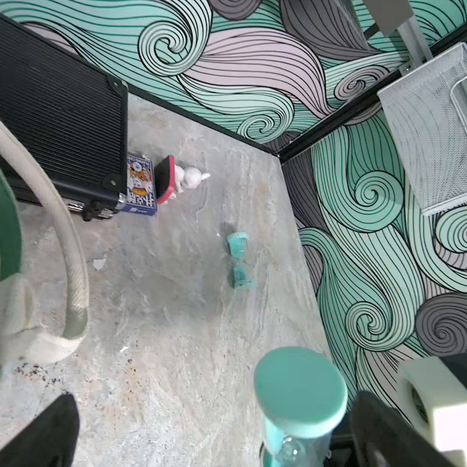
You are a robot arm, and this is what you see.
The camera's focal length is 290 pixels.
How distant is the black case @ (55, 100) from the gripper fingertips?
Measured at the fingertips, my distance to the black case @ (55, 100) is 15.5in.

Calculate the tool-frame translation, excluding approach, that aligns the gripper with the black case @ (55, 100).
To line the gripper up with the black case @ (55, 100) in its own frame, it should move 7.8in left and 2.8in up.

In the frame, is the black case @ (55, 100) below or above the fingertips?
In the frame, the black case @ (55, 100) is above the fingertips.

